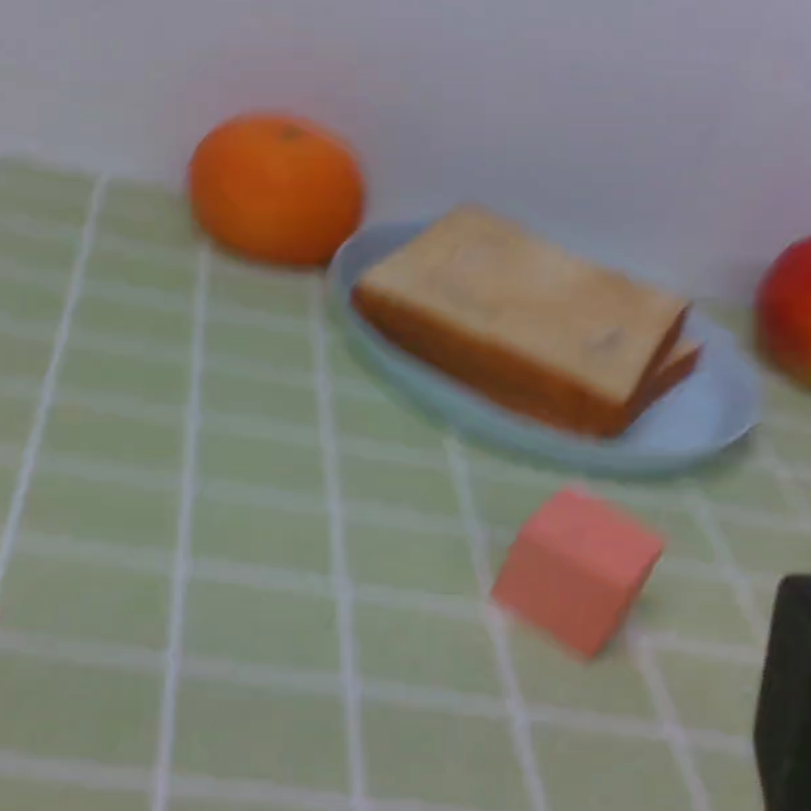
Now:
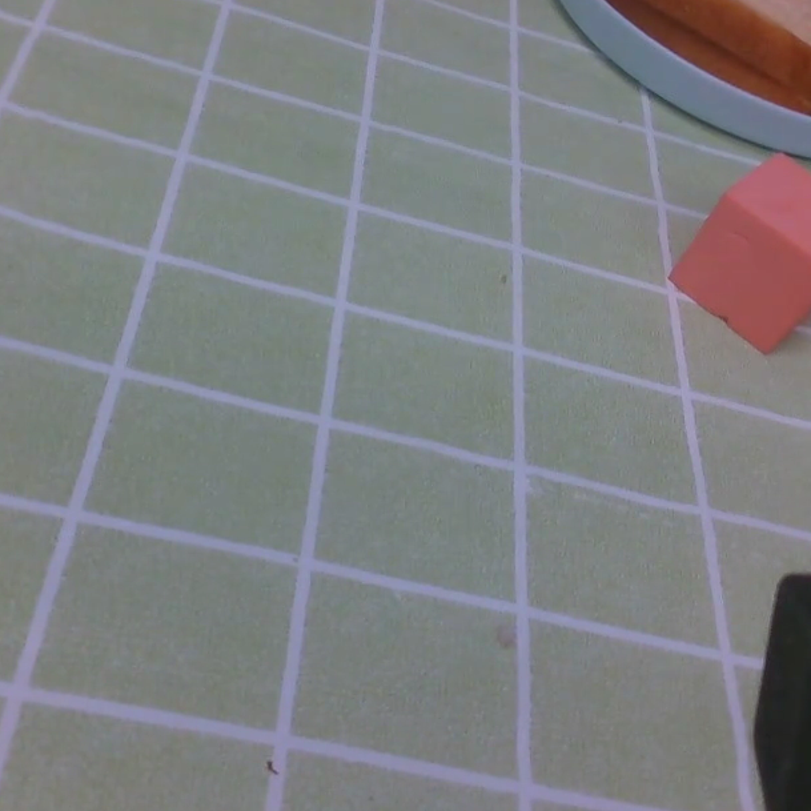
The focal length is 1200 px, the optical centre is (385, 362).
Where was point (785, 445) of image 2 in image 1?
[614, 750]
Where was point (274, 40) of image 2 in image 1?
[101, 418]
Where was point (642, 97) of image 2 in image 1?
[444, 438]
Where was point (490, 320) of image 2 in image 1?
[321, 660]
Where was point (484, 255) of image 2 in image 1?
[310, 597]
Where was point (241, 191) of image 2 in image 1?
[70, 563]
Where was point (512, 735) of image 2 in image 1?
out of view
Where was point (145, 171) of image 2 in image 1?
out of view
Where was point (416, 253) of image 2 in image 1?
[244, 604]
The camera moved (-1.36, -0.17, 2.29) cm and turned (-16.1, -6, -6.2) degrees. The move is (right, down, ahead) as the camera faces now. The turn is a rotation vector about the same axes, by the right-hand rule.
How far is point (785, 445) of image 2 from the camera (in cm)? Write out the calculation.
In image 1: (614, 750)
Lens distortion: small
Without the rotation = (614, 750) rotated by (16.1, 6, 6.2) degrees = (708, 433)
Shift in x = 708 - 785 = -77 px
Pixels from centre = 708 - 385 = 323 px
Depth = (focal length · move right - pixels from centre · move ahead) / shift = (1200 · (-1.36) - 323 · 2.29) / (-77) = (-1632 - 739.67) / (-77) = -2371.67 / (-77) = 30.8 cm
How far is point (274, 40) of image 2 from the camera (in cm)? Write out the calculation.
In image 1: (101, 418)
Lens distortion: small
Without the rotation = (101, 418) rotated by (16.1, 6, 6.2) degrees = (239, 53)
Shift in x = 239 - 274 = -35 px
Pixels from centre = 239 - 385 = -146 px
Depth = (focal length · move right - pixels from centre · move ahead) / shift = (1200 · (-1.36) - (-146) · 2.29) / (-35) = (-1632 - (-334.34)) / (-35) = -1297.66 / (-35) = 37.1 cm
